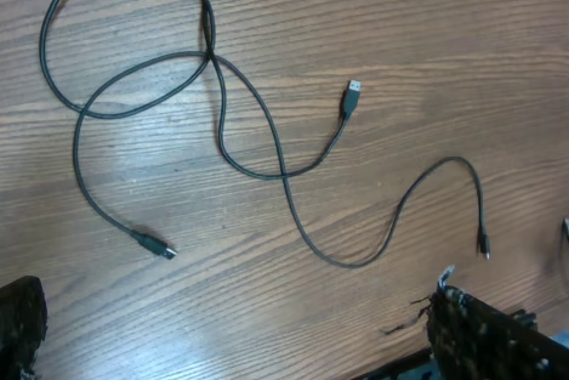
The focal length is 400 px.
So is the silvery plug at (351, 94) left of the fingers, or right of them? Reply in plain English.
Aligning the TCP with the silvery plug at (351, 94) requires a shift to the right.

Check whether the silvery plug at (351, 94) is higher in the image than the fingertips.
Yes.

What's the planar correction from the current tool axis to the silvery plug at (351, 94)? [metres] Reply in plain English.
The in-plane displacement from the gripper axis to the silvery plug at (351, 94) amounts to 0.125 m right and 0.058 m down.

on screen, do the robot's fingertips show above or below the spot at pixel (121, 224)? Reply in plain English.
The robot's fingertips appear below the spot at pixel (121, 224) in the frame.

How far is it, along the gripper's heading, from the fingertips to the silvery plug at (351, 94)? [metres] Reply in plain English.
Only counting the approach direction, the silvery plug at (351, 94) is forward of the fingertip plane by 0.373 m.

